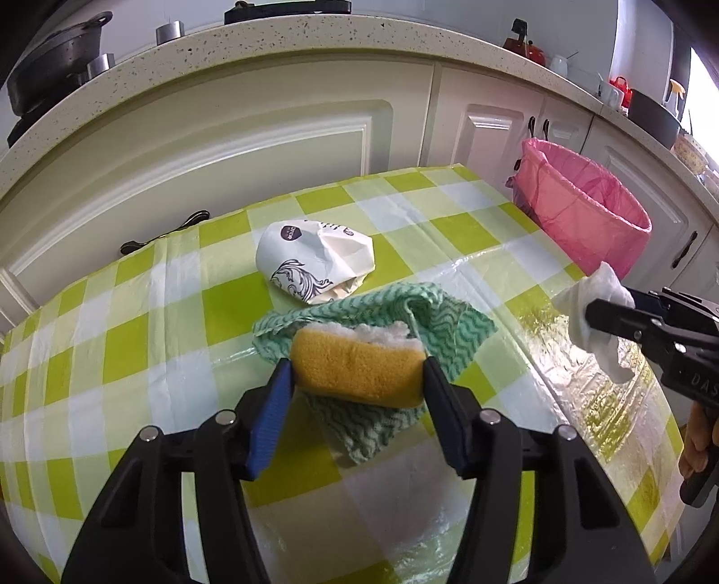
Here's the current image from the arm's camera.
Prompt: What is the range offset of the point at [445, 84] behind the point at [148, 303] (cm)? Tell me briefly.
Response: Roughly 8.1 cm farther from the camera.

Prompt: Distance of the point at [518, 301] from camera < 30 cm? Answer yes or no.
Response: Yes

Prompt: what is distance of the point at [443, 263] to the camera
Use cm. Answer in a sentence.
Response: Its depth is about 23.4 cm.

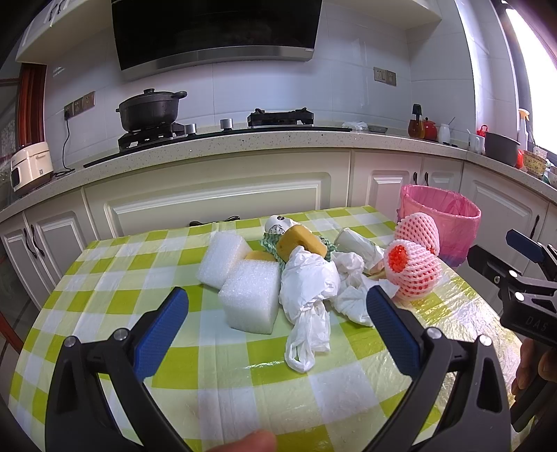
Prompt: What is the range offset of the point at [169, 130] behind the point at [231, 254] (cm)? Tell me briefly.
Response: Roughly 27.3 cm farther from the camera.

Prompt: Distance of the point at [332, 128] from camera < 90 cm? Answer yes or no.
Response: Yes

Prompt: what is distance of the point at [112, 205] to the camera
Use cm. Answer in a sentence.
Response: Its depth is about 44.6 cm.

